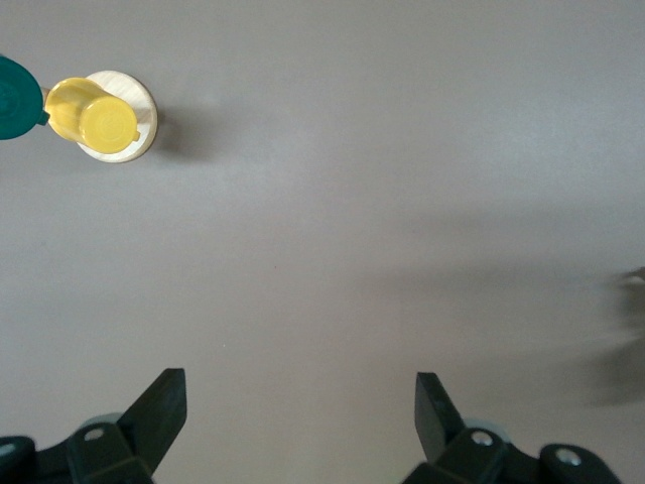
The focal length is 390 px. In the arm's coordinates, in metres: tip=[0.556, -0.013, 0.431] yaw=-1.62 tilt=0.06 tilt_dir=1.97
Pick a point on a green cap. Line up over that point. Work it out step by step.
Green cap: at (21, 95)
Going straight down, the gripper lands at: (333, 254)
Error right in the picture ≈ -0.247 m
Error up in the picture ≈ 0.172 m
Picture right, in the arm's axes = (cos(yaw), sin(yaw)) = (cos(-1.62), sin(-1.62)) = (-0.049, -0.999)
Picture up, in the arm's axes = (-sin(yaw), cos(yaw)) = (0.999, -0.049)
Move = error right * picture right + error up * picture up = -0.247 * (-0.049, -0.999) + 0.172 * (0.999, -0.049) = (0.184, 0.238) m
New position = tip + move = (0.556, -0.013) + (0.184, 0.238) = (0.740, 0.225) m
Distance to move = sqrt(0.184^2 + 0.238^2) = 0.301 m
Lined up before moving (within 0.02 m)? 0.301 >= 0.02, so no
